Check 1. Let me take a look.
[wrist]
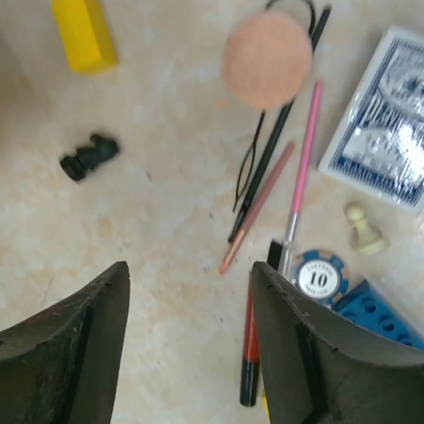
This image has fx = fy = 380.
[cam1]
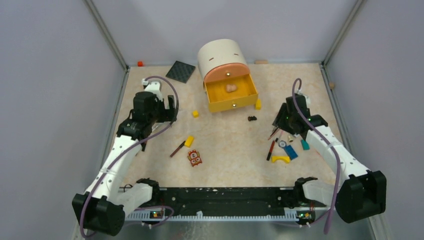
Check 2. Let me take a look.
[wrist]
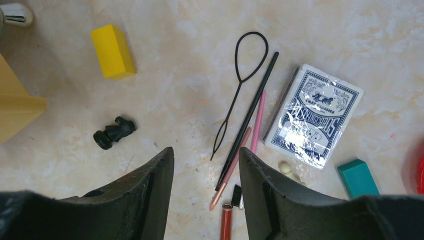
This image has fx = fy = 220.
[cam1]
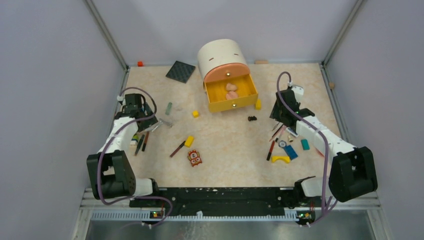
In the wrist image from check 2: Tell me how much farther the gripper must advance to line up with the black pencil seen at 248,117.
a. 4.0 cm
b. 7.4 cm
b. 7.4 cm
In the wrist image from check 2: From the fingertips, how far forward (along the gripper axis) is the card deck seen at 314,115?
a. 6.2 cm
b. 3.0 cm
a. 6.2 cm
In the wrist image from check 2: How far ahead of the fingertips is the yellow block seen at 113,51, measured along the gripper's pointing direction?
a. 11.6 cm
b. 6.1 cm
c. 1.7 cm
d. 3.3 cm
a. 11.6 cm
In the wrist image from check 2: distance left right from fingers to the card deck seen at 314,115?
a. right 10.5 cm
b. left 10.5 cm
a. right 10.5 cm
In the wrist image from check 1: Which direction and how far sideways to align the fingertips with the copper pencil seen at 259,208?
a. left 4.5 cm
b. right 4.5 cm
b. right 4.5 cm
